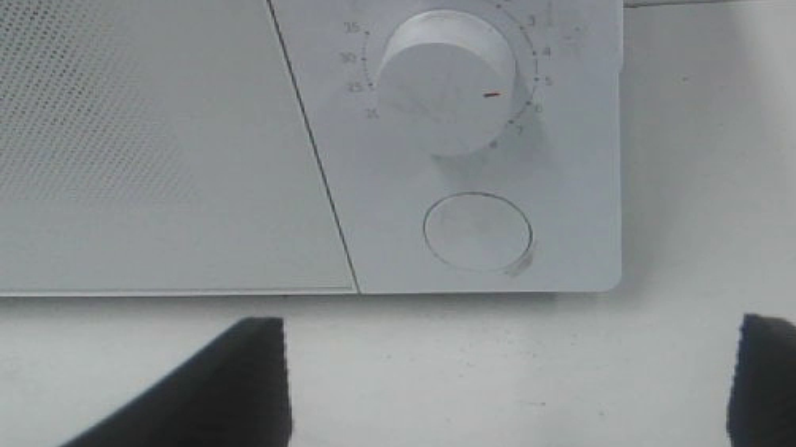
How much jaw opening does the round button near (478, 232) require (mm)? 35
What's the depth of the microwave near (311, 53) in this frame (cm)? 22.0
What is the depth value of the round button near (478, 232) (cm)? 25.8
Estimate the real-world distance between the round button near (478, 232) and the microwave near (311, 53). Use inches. 3.1
